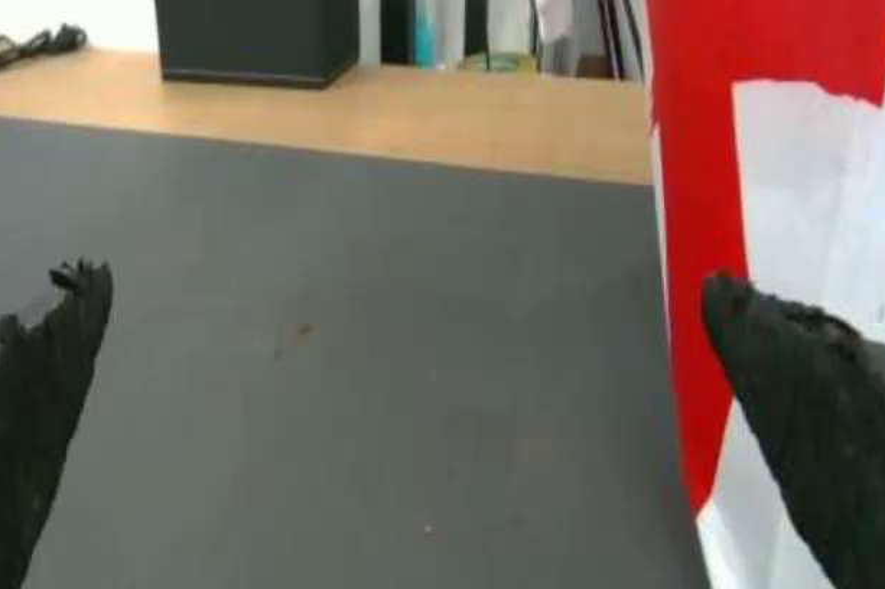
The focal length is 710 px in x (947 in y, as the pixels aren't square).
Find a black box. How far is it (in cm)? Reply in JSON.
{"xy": [257, 16], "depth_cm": 75.0}
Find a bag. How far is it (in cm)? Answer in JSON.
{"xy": [879, 129], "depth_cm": 16.5}
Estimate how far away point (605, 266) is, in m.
0.426
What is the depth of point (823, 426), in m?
0.097
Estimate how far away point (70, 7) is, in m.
0.988
